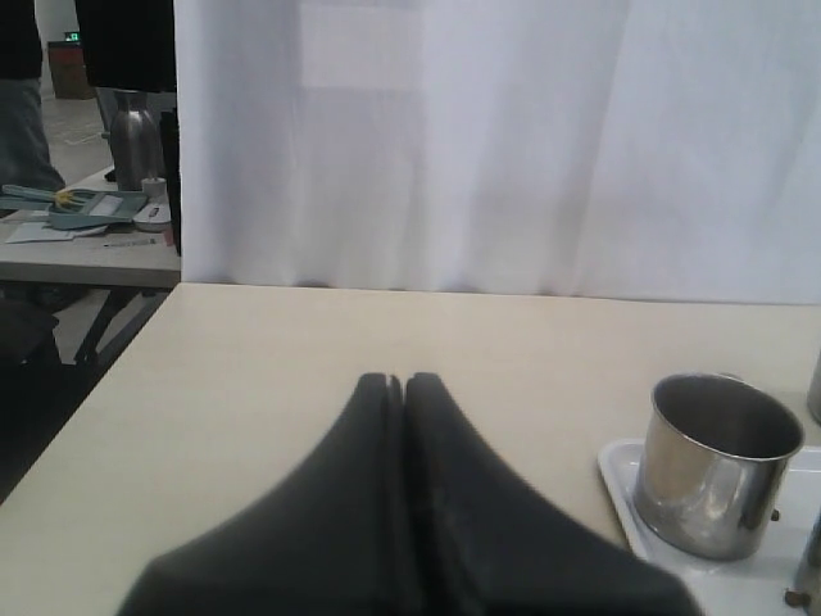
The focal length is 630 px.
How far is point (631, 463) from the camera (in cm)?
45.0
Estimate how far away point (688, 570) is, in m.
0.369
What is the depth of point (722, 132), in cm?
64.0
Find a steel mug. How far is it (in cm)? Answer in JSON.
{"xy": [722, 506], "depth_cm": 36.0}
